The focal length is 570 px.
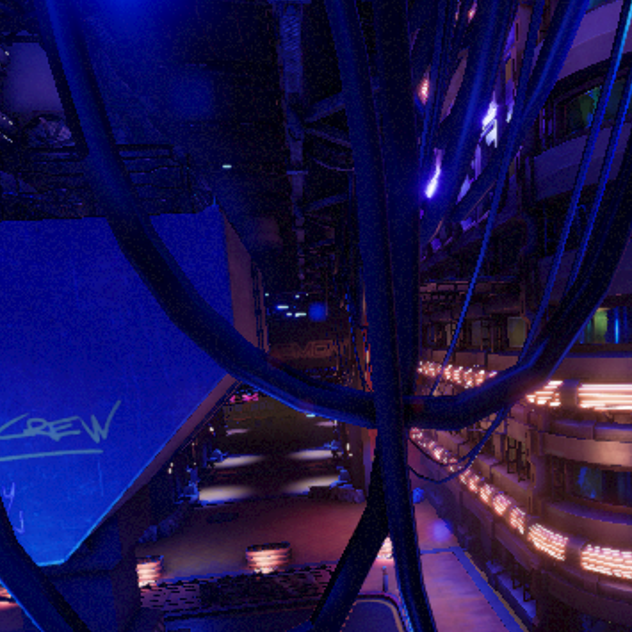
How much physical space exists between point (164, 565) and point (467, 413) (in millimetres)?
31413

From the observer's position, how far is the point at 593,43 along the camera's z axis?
15558 mm

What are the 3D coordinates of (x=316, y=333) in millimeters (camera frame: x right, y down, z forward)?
(152, 1468, 39554)

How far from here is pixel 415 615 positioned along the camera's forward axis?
4.65 ft

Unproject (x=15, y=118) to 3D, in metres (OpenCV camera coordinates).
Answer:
(-19.43, -12.42, 42.13)

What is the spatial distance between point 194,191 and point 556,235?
28009mm

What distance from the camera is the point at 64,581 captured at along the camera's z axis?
13.5m

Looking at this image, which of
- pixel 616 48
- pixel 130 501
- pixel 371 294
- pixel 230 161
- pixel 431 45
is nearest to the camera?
pixel 371 294

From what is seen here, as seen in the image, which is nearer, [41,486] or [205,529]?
[41,486]

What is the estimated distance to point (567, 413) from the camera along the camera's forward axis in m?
15.9

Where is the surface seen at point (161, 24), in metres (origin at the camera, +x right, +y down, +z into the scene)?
(-3.68, -6.97, 15.79)

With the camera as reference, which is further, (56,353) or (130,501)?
(130,501)

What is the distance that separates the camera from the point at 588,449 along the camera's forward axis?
15.4m

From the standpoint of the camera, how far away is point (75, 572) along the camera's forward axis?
13425 millimetres

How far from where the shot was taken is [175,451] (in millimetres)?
16229

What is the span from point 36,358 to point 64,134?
36.1 meters

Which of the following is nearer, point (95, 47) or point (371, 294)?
point (371, 294)

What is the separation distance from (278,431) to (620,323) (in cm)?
5941

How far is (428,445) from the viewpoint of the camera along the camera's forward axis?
32.4m

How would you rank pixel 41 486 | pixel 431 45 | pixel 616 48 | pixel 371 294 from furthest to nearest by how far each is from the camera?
1. pixel 41 486
2. pixel 431 45
3. pixel 616 48
4. pixel 371 294

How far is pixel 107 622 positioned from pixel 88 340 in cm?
759

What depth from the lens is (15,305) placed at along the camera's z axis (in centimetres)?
1061

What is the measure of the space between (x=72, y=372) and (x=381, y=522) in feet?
32.8
